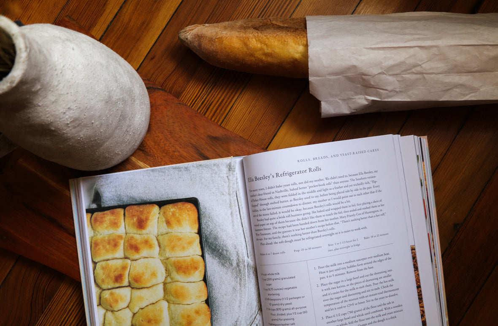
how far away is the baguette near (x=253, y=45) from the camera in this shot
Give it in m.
It's roughly 0.507m from the lens.
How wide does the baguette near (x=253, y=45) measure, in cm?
It's about 7.7cm across.
